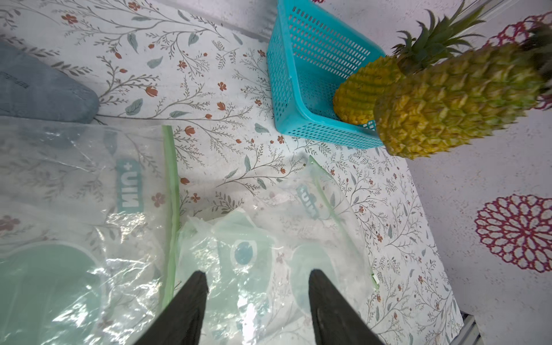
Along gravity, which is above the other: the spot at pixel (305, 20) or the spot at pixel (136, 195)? the spot at pixel (305, 20)
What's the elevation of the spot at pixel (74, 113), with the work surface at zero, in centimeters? 3.0 cm
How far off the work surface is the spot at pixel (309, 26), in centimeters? 6.5 cm
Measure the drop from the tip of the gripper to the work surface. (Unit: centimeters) 18.0 cm
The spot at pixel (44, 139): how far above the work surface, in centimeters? 2.7 cm
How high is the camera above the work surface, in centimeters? 27.4 cm
